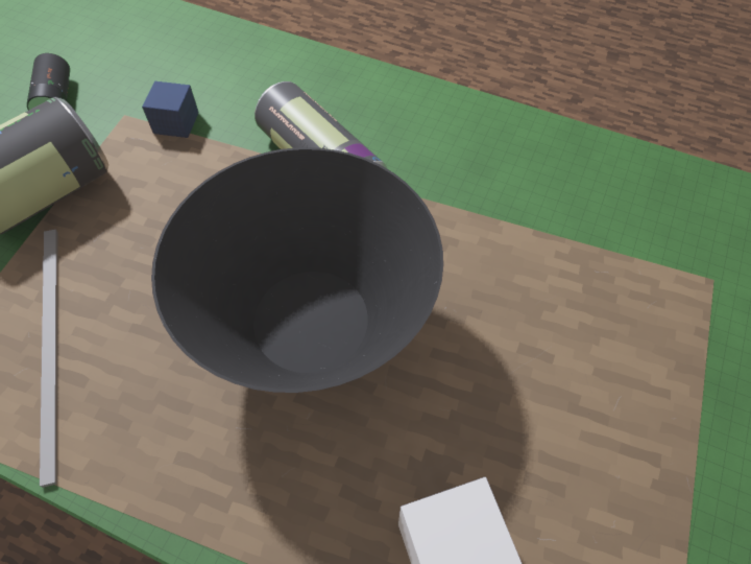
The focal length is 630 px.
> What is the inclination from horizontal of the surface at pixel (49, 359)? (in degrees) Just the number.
3
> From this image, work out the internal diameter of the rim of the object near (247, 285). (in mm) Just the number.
187
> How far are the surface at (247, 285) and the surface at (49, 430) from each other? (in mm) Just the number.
174
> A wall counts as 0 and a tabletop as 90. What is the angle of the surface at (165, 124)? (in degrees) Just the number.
0
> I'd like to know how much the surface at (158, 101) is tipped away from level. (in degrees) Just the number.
0
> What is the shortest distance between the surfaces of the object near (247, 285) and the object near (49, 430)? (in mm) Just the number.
131
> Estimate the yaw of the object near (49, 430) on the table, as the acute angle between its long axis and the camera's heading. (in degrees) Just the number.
14
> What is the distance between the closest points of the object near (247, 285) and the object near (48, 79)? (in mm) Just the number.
254
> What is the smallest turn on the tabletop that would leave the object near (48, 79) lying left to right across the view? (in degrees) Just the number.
81
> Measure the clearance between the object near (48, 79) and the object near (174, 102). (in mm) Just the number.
87
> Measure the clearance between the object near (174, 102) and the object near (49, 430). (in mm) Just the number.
131
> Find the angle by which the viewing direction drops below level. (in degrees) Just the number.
59
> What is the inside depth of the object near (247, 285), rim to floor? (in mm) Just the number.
91
